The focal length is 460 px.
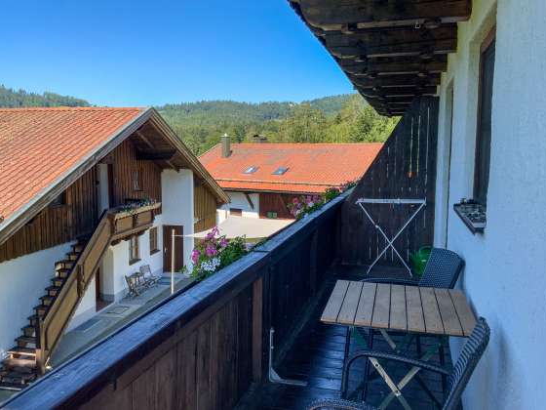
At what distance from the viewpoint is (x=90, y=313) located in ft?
41.6

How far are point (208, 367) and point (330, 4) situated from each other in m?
2.08

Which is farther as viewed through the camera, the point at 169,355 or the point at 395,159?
the point at 395,159

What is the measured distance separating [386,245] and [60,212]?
8591mm

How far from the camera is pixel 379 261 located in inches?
237

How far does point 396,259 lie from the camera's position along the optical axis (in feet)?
19.7

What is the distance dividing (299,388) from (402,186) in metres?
3.64

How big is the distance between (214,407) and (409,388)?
1274mm

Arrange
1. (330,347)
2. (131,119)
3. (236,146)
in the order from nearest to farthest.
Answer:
1. (330,347)
2. (131,119)
3. (236,146)

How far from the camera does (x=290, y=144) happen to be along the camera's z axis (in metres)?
26.0

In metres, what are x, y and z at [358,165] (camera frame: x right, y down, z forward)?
(4.17, -1.93, 22.61)

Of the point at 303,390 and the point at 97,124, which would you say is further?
the point at 97,124

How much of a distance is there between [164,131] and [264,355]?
12122 mm

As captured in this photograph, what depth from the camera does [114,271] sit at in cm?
1408

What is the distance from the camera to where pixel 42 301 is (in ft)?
34.9

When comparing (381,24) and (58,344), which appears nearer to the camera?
(381,24)

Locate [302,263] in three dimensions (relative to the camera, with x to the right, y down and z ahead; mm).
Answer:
(259, 505, 4036)

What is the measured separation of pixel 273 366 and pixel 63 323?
9177 mm

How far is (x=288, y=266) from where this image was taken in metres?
3.46

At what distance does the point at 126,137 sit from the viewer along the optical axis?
12.2m

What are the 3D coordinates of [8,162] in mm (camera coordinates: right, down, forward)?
(-6330, -1014, 11204)

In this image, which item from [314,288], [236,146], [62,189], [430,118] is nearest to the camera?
[314,288]

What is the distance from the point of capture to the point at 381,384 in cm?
287
